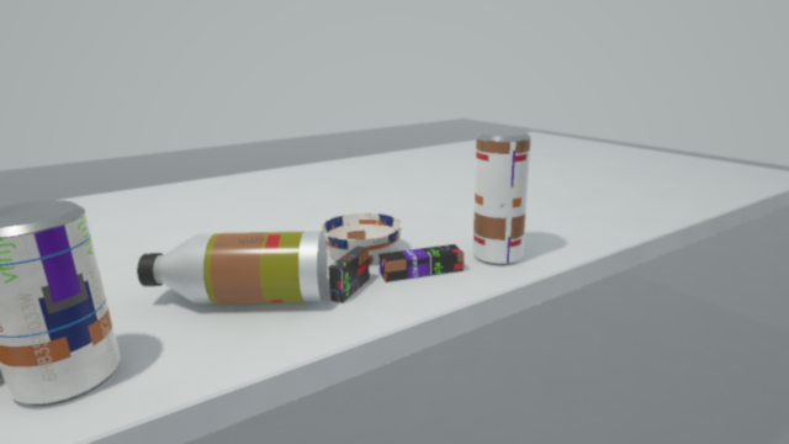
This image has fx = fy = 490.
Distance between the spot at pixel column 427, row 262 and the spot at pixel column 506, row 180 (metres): 0.110
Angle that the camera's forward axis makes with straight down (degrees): 71
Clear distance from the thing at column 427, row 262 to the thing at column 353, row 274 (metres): 0.013
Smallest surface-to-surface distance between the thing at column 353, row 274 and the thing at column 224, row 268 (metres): 0.006
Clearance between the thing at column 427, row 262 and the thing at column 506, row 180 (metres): 0.022
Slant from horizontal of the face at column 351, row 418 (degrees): 0
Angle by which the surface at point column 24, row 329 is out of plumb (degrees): 0
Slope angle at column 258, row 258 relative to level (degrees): 52
